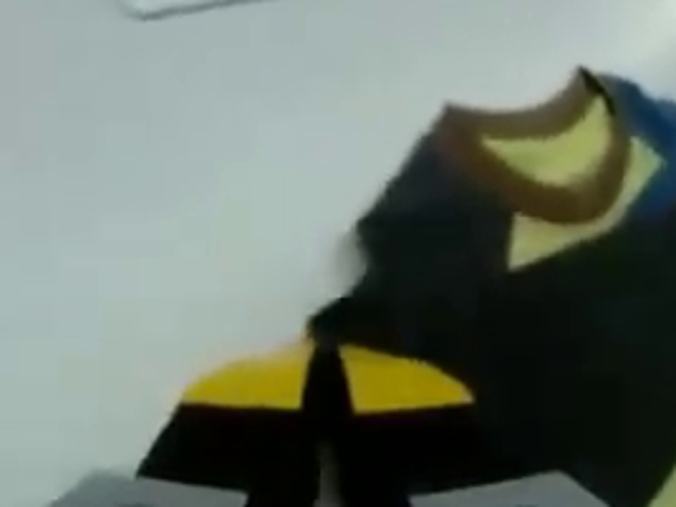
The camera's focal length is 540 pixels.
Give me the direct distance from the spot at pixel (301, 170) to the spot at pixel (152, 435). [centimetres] about 10.2cm
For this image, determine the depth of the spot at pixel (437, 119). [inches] about 8.2in
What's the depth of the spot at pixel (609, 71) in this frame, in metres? about 0.293m
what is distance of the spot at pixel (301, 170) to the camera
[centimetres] about 18.6cm
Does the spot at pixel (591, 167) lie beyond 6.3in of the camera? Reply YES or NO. YES
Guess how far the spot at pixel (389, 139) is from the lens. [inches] about 8.1in
